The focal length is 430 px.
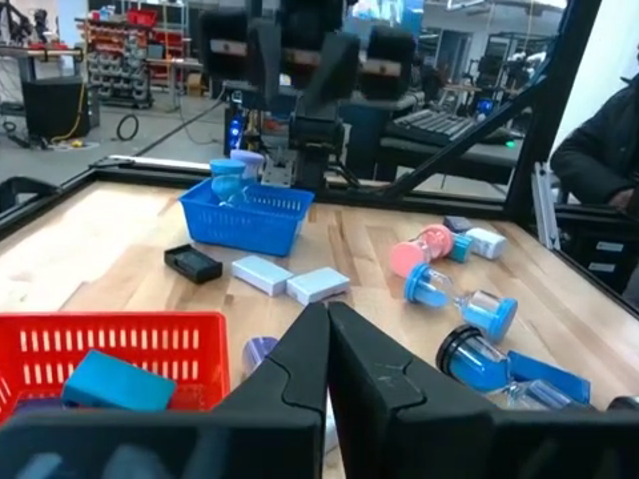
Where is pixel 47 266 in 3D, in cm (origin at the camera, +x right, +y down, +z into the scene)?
(-28.7, 2.9, 43.0)

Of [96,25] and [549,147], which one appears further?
[96,25]

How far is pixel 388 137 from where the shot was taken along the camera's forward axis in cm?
103.0

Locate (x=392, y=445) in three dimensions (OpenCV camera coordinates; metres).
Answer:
(0.010, 0.029, 0.061)

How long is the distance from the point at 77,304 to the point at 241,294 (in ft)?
0.503

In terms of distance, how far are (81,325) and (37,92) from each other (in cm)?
432.3

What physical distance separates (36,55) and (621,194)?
4.989 metres

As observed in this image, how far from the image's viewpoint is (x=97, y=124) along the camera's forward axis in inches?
179.09

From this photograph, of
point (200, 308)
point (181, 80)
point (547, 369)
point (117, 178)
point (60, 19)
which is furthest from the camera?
point (181, 80)

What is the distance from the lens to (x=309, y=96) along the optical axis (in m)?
0.350

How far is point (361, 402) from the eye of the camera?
0.074m

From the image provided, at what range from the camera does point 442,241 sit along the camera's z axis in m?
0.571

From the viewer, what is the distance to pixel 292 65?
396 millimetres

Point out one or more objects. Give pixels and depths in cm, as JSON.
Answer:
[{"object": "teal block", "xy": [120, 381], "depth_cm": 26.5}, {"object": "blue bin", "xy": [246, 221], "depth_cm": 51.1}, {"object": "red bin", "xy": [19, 359], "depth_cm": 26.8}]

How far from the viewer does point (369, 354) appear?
7.6 cm

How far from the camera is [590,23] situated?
0.651m

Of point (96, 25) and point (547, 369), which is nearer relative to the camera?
point (547, 369)

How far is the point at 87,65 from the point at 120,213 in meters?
5.123
